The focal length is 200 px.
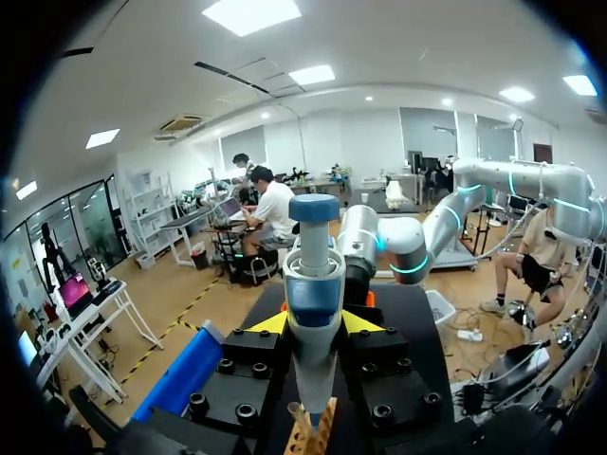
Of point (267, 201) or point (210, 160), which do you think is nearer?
point (267, 201)

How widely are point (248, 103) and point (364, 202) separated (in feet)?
10.14

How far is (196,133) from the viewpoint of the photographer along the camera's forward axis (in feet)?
12.06

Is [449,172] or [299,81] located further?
[449,172]

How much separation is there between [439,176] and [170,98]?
4999 millimetres

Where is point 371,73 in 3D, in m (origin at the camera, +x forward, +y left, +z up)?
(2.279, -0.924, 2.555)

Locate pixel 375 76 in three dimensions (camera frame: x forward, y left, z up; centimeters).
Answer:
(238.2, -102.1, 260.7)

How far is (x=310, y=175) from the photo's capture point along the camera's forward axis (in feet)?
17.15

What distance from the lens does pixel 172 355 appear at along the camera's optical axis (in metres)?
1.24

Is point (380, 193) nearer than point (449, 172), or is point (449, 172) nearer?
point (380, 193)

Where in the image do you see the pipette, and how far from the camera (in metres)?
(313,285), 0.076 metres

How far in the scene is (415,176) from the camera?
415.1 centimetres

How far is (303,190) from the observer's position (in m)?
4.04

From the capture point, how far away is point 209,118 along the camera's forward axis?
3.32m

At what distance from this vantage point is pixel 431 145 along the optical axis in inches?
167.94

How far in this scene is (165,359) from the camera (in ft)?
3.87

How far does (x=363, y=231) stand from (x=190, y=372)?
45.3 cm

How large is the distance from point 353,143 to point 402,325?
195.94 inches
